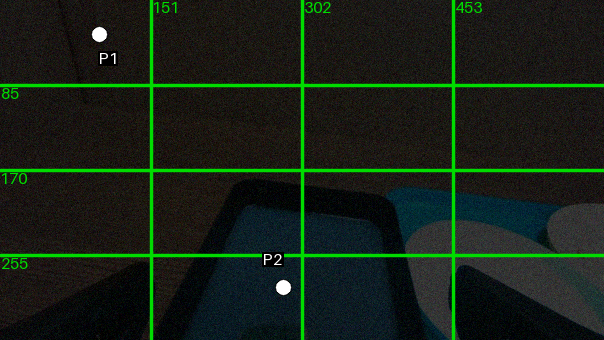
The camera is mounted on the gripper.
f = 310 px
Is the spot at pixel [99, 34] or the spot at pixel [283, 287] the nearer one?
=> I'd say the spot at pixel [283, 287].
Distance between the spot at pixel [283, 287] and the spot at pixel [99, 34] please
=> 599 mm
